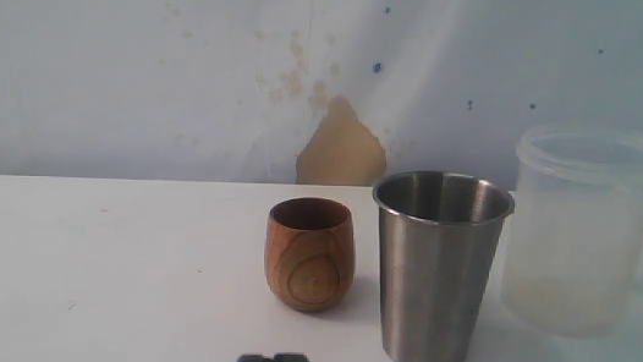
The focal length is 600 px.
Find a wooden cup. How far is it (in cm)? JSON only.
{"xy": [309, 254], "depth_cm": 46.0}
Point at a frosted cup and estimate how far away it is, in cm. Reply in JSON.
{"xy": [581, 236], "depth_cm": 42.9}
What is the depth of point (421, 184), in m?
0.438
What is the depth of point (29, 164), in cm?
82.6
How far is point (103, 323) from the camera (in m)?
0.485
